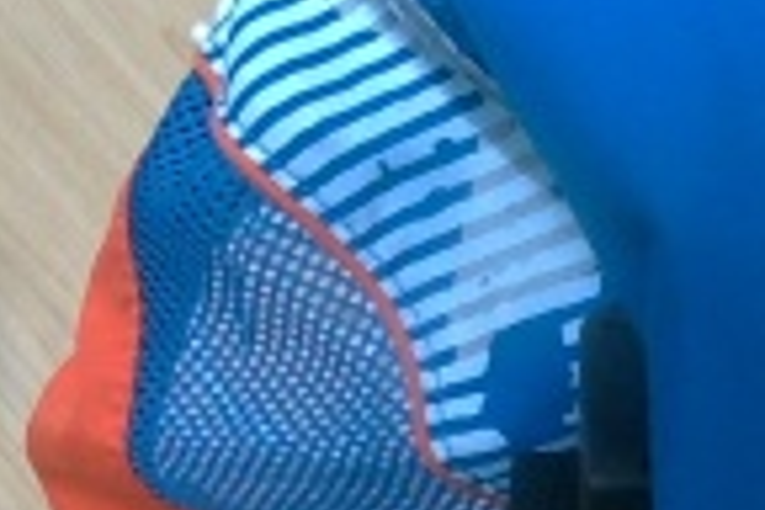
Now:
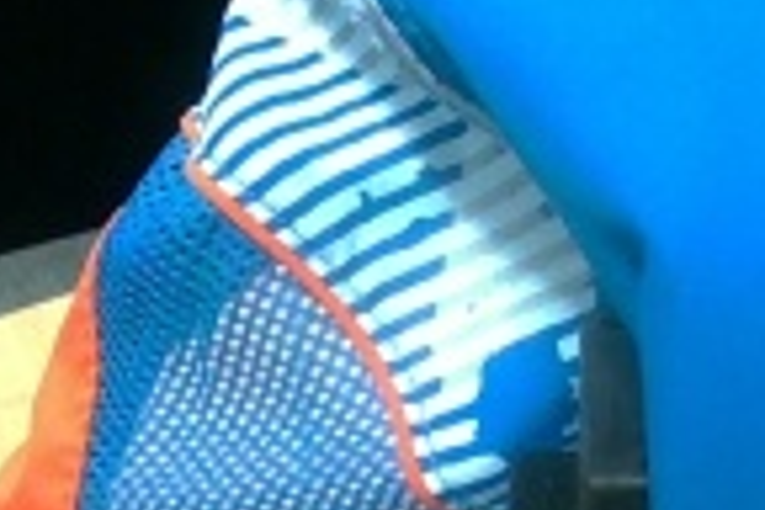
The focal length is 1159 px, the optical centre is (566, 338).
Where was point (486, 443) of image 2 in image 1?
moved
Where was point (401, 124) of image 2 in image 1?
moved
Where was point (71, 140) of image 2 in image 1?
out of view
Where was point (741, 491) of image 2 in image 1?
moved
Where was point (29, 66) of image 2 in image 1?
out of view
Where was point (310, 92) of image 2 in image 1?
moved
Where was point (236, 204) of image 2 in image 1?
moved
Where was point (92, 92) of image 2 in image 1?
out of view
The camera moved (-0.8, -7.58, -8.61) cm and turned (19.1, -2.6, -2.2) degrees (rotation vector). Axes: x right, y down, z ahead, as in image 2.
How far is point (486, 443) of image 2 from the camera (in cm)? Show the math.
In image 1: it moved, so can't triangulate
Depth ≈ 11.1 cm
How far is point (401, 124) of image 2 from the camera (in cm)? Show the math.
In image 1: it moved, so can't triangulate
Depth ≈ 12.5 cm
